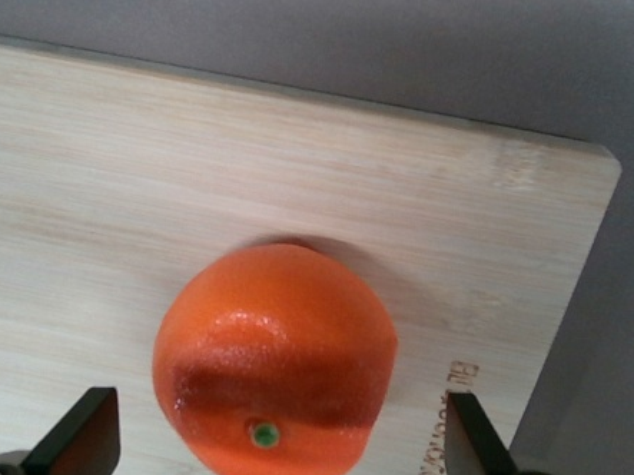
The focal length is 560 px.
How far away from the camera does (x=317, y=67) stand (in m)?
0.176

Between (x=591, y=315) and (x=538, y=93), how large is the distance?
86mm

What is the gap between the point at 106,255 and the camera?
0.203 metres

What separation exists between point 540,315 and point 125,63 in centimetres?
16.3

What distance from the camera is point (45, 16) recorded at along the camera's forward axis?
0.178 m

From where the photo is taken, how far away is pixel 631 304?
0.200 meters

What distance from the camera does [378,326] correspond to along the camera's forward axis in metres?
0.165

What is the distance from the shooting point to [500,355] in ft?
0.663

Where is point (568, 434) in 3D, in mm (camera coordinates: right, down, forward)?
(103, 80, 229)

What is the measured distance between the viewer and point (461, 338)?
20.1 cm

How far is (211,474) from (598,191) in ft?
0.638

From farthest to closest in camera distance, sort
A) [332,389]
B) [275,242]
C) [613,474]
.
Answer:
[613,474], [275,242], [332,389]

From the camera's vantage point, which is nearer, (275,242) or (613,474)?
(275,242)

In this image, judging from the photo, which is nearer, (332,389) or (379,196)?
(332,389)

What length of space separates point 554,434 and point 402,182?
0.431ft

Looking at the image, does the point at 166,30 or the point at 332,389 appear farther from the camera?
the point at 166,30

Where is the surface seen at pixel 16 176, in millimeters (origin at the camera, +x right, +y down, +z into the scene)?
(-105, -21, 192)

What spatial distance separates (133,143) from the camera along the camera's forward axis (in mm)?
182

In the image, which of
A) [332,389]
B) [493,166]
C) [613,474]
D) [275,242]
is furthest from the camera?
[613,474]

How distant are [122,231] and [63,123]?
41mm

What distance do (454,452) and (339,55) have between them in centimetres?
12.0

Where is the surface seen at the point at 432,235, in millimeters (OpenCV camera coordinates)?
(38, -1, 184)

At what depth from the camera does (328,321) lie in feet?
0.500
